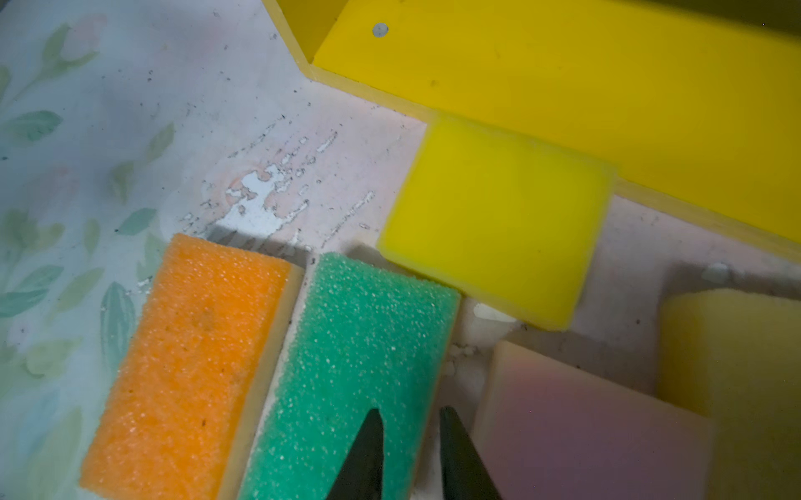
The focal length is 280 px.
Query: If this photo were flipped horizontally, which side would the orange sponge near <171, 446> be on, right or left?
Result: right
Query: If you reflected this image in a mirror held along its bottom edge, would the reflection show the bright yellow sponge near <493, 223> to the left or right of the green sponge near <368, 346>?
Result: right
Query: Which way would a fan aimed from the orange sponge near <171, 446> at the green sponge near <368, 346> push the air, right or left as seen by the camera?
Result: right
Query: If y increases upward from the bottom of the image, is the y of the bright yellow sponge near <493, 223> minus the y of the green sponge near <368, 346> positive or negative?
Result: positive
